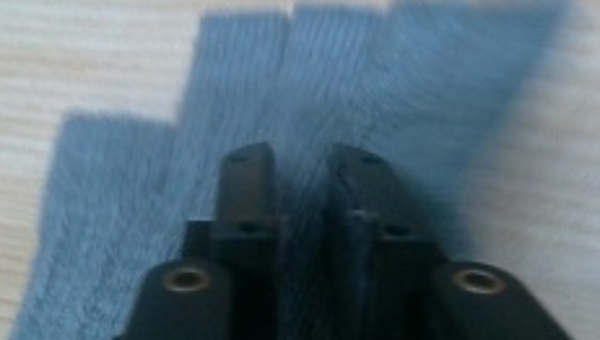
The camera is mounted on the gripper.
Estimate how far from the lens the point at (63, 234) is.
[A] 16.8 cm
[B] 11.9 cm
B
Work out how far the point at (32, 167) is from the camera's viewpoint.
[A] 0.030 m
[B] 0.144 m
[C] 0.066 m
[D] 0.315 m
B
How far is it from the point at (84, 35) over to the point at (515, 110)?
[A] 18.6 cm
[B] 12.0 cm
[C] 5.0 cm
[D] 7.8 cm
B
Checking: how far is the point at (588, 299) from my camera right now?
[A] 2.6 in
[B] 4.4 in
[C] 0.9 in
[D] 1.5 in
B
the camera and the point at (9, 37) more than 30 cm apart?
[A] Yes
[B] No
B
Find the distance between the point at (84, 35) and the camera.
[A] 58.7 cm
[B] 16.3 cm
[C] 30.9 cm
B
